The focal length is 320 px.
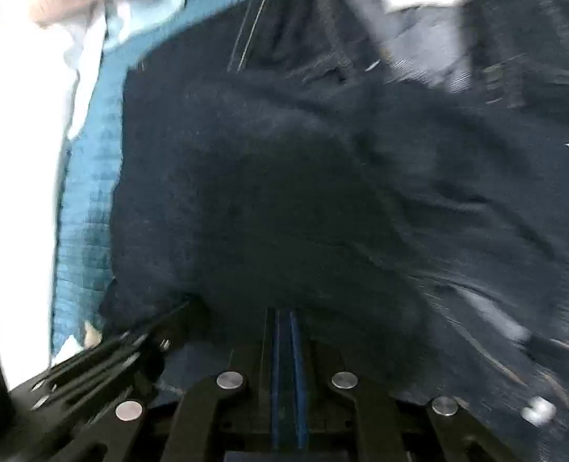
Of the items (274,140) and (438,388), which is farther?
(274,140)

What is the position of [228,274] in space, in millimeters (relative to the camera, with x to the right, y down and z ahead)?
(-29, 23, 166)

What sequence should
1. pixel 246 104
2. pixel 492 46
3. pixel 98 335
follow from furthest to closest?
pixel 98 335 > pixel 246 104 > pixel 492 46

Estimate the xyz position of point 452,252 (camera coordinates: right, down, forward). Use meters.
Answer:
(0.074, 0.009, 0.128)

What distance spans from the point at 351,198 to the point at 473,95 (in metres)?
0.082

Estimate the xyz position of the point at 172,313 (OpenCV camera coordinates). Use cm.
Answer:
(-6.0, 4.4, 16.1)

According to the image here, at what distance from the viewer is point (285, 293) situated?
0.155 metres

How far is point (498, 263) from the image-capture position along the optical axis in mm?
119

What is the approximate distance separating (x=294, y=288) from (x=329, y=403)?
8.2cm

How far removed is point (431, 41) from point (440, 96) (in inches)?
1.57

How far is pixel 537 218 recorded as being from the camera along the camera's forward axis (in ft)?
0.367

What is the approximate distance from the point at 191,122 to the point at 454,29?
0.169 meters

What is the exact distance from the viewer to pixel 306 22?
0.153 metres

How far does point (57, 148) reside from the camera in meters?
0.264

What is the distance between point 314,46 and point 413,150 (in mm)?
80

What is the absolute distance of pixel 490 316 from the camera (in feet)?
0.391

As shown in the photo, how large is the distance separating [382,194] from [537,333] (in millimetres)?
102

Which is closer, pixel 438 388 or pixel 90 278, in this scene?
pixel 438 388

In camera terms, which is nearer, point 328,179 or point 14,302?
point 328,179

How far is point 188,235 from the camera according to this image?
0.177 m

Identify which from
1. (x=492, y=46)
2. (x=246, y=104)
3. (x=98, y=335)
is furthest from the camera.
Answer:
(x=98, y=335)

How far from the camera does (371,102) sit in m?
0.148

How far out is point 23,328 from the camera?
0.754 feet
